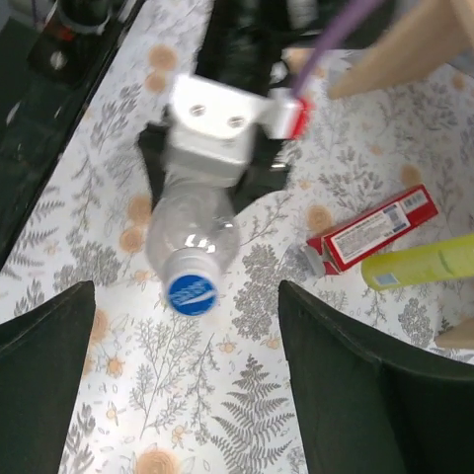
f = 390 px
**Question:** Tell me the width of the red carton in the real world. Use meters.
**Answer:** Approx. 0.05 m

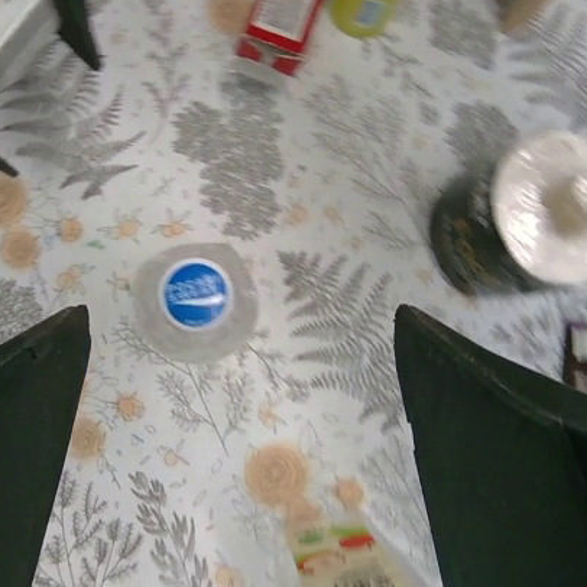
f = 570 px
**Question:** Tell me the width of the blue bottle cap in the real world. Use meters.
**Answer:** Approx. 0.03 m

